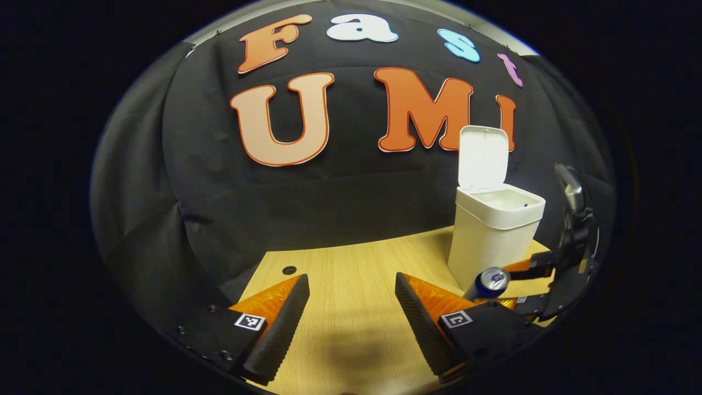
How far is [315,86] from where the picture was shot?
1.383ft

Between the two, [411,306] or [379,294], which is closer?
[411,306]

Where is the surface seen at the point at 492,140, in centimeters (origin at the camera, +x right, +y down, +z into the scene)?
(41.8, -20.0, 35.9)

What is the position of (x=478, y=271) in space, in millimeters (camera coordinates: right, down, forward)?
(287, 181, 284)

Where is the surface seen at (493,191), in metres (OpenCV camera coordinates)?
(0.447, -0.033, 0.412)

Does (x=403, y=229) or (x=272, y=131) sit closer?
(x=272, y=131)

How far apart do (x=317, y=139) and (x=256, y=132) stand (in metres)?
0.21

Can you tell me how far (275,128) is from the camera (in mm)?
474

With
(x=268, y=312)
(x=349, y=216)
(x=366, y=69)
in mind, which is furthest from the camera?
(x=349, y=216)

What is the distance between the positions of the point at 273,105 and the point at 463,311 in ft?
2.09

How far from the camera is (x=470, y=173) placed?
0.39 metres

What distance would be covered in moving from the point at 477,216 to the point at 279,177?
570 mm

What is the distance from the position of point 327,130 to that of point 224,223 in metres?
0.53

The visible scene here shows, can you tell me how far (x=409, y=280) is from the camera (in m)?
0.13

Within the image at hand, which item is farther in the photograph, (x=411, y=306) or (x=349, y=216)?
(x=349, y=216)

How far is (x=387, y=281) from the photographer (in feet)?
1.54

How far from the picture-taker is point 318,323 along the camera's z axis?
1.107 feet

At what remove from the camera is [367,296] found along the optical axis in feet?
1.38

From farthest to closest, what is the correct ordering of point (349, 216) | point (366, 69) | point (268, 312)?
point (349, 216)
point (366, 69)
point (268, 312)

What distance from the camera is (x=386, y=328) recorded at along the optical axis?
0.30 meters

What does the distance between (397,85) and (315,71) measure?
0.868 feet

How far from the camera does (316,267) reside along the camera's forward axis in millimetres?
570

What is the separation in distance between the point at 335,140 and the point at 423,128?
11.37 inches
